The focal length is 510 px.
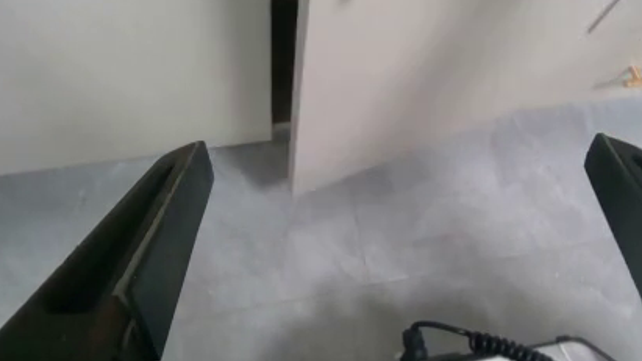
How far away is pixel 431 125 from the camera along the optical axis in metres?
0.71

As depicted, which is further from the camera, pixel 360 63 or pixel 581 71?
pixel 581 71

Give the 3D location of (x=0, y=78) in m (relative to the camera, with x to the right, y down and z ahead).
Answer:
(-0.277, -0.088, 0.461)

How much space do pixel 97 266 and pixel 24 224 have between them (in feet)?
2.44

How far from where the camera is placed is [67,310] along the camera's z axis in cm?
8.7

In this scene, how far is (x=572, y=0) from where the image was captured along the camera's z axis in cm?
49.7

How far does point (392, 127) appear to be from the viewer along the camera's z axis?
0.68m

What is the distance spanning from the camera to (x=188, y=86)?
53.8 cm

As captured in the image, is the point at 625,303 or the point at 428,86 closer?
the point at 428,86

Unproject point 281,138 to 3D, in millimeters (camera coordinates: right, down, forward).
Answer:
(-61, -68, 818)

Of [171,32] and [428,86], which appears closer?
[171,32]

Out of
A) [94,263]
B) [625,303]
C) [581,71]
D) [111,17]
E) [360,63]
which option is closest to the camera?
[94,263]

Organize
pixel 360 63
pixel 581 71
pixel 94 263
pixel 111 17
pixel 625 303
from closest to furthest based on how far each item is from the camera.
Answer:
pixel 94 263 → pixel 111 17 → pixel 360 63 → pixel 581 71 → pixel 625 303

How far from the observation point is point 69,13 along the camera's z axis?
403 millimetres

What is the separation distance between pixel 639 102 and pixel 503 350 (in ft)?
2.17

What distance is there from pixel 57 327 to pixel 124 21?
0.40 m

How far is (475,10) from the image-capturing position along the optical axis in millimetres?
481

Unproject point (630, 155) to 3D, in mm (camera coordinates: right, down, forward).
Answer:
(75, -6, 116)

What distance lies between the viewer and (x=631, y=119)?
913 millimetres

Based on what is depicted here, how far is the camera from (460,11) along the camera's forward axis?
18.83 inches

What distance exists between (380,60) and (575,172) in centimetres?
53.3

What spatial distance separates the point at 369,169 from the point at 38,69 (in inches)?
19.12
